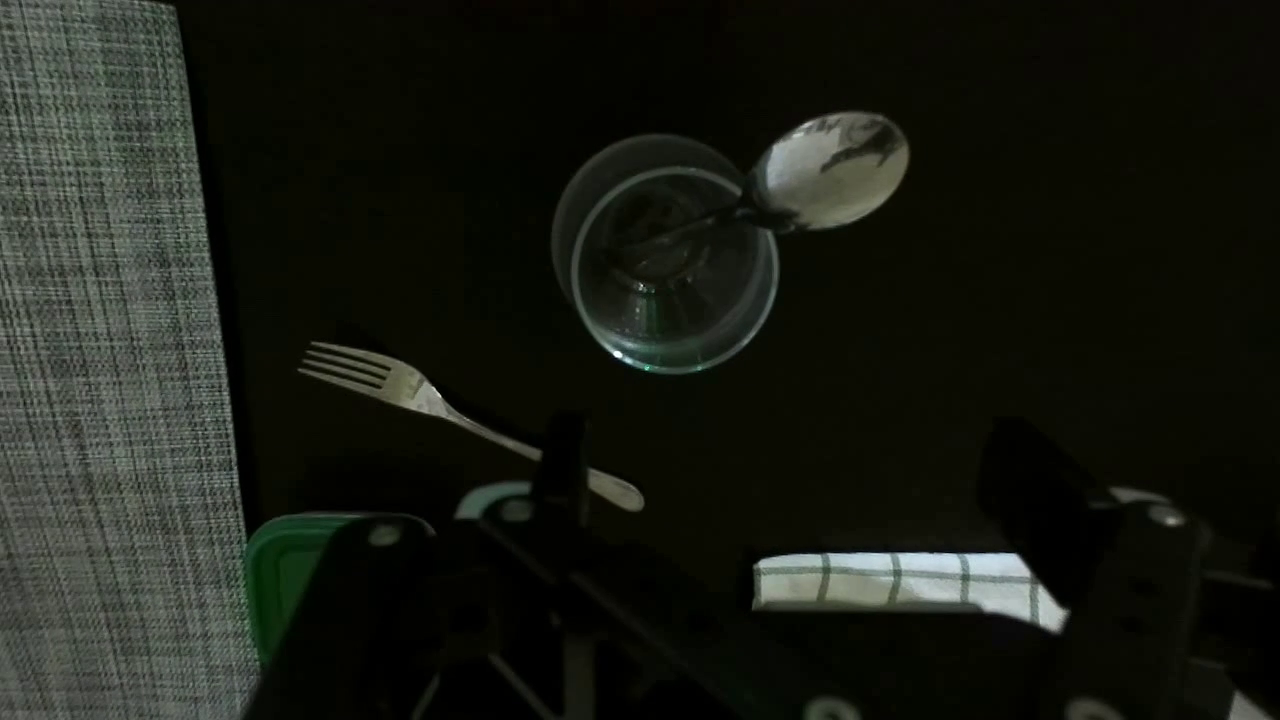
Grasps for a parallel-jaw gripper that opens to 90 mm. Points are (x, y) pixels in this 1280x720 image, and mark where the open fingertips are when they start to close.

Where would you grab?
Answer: [[645, 133], [645, 373]]

